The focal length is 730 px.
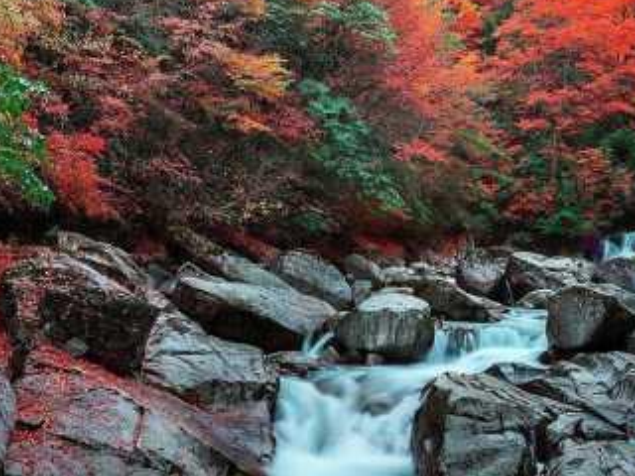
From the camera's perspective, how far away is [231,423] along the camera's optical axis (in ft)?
25.6

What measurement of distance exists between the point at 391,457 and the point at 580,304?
4.19 m

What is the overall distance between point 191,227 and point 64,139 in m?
4.01

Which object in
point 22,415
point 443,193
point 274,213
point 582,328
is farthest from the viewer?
point 443,193

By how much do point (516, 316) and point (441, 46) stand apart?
8.77 metres

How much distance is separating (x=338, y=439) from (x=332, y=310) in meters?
3.84

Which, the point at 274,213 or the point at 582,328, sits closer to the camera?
the point at 582,328

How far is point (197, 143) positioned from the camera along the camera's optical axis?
49.2 feet

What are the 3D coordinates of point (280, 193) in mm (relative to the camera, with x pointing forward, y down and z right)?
(16059, -963, -784)

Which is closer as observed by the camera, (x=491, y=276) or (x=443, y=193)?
(x=491, y=276)

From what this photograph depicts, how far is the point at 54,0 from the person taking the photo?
9744 mm

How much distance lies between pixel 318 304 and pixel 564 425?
17.9 ft

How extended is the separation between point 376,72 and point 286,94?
9.84ft

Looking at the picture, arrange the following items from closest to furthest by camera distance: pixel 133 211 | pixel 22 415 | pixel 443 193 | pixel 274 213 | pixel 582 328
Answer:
1. pixel 22 415
2. pixel 582 328
3. pixel 133 211
4. pixel 274 213
5. pixel 443 193

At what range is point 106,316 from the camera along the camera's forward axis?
7.51m

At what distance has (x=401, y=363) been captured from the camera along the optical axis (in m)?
11.1

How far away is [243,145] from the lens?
15.8 metres

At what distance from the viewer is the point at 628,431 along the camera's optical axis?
7724mm

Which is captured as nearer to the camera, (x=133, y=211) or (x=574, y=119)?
(x=133, y=211)

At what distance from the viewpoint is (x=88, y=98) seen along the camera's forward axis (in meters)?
12.5

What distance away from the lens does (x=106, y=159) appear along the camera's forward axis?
42.6ft

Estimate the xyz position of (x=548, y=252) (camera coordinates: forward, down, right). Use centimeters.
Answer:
(2380, 50, 770)

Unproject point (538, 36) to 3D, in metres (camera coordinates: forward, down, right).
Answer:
(23.92, -6.62, 7.31)
